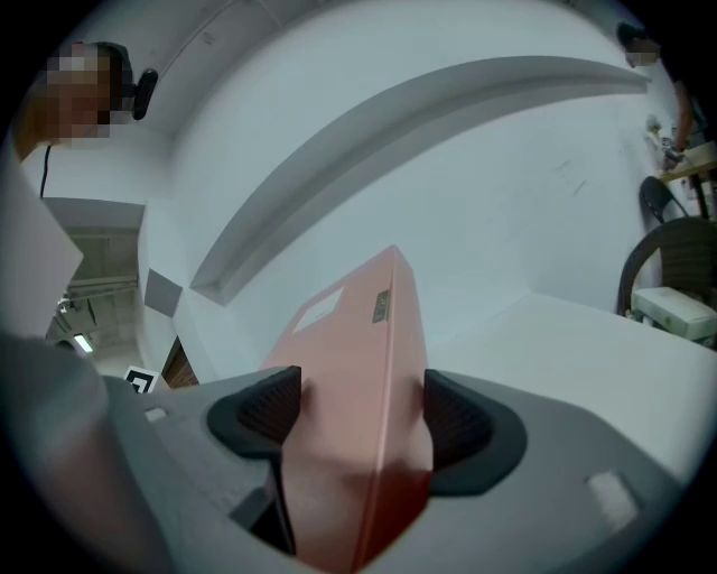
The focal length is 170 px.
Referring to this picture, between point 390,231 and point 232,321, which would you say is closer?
point 390,231

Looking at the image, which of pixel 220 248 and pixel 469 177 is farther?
pixel 220 248

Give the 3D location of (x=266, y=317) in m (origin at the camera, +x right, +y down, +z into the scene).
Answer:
(-0.425, 0.147, 0.708)

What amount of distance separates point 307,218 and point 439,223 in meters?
0.464

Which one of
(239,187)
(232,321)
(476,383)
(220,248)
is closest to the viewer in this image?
(476,383)

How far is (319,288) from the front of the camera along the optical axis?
611 millimetres

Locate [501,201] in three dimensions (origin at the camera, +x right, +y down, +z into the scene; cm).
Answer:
(44.7, -26.6, 40.5)

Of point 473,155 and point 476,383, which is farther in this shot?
point 473,155

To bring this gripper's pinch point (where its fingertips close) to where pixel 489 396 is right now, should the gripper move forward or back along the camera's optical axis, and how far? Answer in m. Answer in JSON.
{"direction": "back", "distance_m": 0.061}

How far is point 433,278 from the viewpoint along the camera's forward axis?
49.4 centimetres

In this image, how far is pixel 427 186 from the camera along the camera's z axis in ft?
1.539

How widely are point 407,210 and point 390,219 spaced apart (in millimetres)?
60

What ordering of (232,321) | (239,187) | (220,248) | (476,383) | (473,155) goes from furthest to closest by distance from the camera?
(232,321), (220,248), (239,187), (473,155), (476,383)

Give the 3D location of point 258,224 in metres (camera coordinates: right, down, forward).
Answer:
(-0.427, -0.258, 0.630)

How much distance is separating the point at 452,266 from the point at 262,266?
2.424ft

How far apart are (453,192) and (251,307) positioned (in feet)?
3.110

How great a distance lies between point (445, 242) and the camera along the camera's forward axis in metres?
0.473

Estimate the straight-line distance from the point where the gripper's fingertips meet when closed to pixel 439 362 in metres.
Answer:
0.480

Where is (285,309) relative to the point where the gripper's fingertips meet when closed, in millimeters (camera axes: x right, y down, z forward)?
(-302, 49, 561)

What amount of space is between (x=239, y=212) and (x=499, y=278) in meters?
0.898

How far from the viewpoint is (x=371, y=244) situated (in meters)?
0.540

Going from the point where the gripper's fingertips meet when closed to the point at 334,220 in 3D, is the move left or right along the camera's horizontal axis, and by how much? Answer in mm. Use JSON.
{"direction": "left", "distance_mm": 80}

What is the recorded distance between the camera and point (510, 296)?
426 mm

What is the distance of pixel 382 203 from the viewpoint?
1.693ft

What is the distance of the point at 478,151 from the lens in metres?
0.402

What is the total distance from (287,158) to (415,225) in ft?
1.469

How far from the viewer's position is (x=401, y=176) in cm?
48.9
